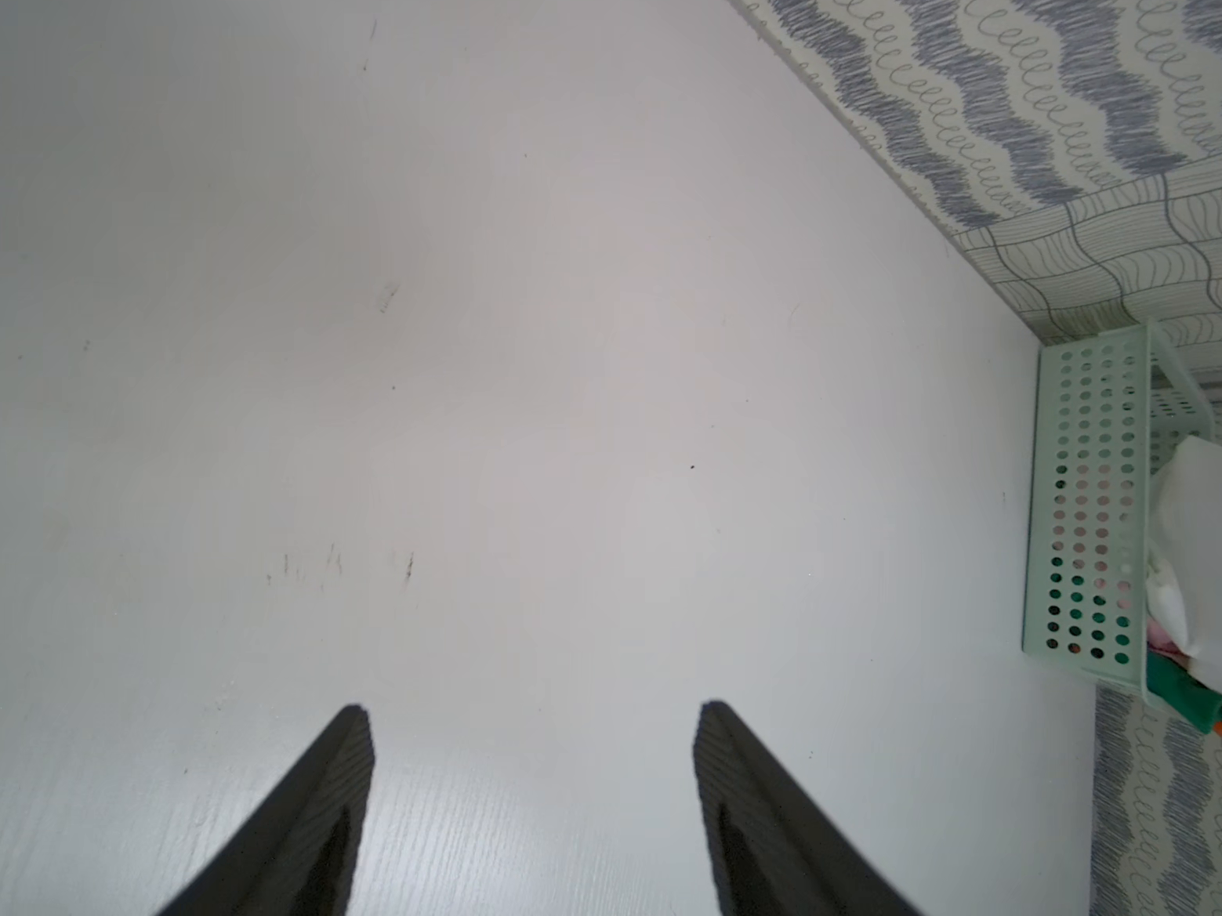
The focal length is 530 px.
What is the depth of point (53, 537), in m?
0.170
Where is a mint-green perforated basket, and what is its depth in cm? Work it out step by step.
Location: (1122, 401)
Edge pixels: (1108, 682), (1130, 327)
Apparent span = √((1130 − 1108)² + (682 − 327)²) = 356 px
True span ≈ 31.6 cm
Depth = focal length × true span / apparent span = 530 × 31.6 / 356 = 47.0 cm
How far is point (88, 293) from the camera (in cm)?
17.8
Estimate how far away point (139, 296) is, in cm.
18.4
